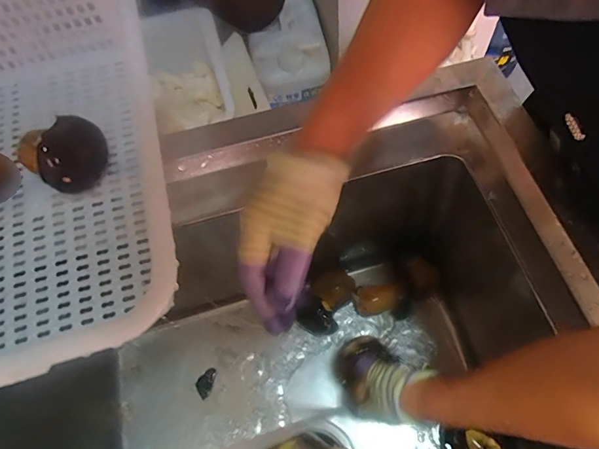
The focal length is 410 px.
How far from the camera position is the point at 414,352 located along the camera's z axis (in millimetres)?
588

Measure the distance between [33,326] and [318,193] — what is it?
276 mm

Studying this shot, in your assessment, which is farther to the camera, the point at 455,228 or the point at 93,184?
the point at 455,228

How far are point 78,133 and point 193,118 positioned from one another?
0.383 meters

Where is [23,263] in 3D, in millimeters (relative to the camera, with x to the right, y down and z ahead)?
(-248, 35, 397)

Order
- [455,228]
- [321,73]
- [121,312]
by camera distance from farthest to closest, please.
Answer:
[321,73]
[455,228]
[121,312]

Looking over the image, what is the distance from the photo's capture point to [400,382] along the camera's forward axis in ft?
1.366

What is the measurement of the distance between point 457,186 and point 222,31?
82.6cm

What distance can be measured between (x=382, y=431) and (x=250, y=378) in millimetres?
200

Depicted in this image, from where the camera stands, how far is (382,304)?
0.582m

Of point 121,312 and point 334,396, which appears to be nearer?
point 121,312

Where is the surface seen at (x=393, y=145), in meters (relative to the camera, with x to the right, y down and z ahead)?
(0.109, -0.091, 0.469)

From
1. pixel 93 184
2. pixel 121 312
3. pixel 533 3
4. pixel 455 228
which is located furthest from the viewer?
pixel 455 228

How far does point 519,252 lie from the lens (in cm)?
38.7

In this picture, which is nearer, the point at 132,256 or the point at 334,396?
the point at 132,256

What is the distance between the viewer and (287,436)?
1.832 ft

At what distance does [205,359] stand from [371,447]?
26.3 centimetres

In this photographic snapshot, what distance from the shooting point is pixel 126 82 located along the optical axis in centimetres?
47.3

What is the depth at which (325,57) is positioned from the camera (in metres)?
1.038

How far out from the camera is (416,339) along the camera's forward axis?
1.952 feet

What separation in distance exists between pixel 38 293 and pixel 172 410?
0.281m

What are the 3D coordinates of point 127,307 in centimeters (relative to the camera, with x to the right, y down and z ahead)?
(-14.9, 7.3, 37.7)

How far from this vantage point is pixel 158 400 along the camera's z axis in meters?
0.585
